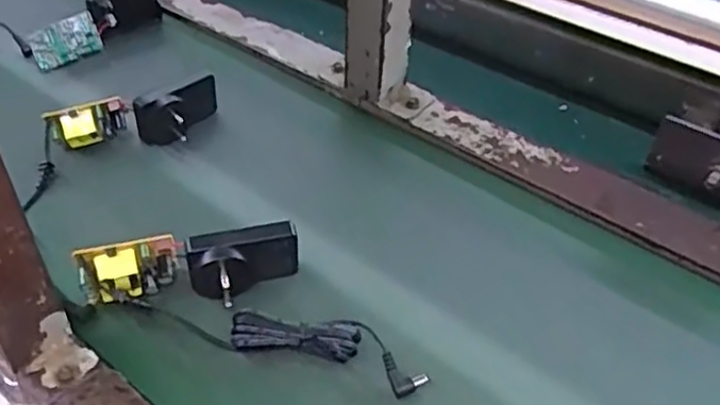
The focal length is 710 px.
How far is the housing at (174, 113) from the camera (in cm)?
57.1
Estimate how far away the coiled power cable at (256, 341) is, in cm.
42.8
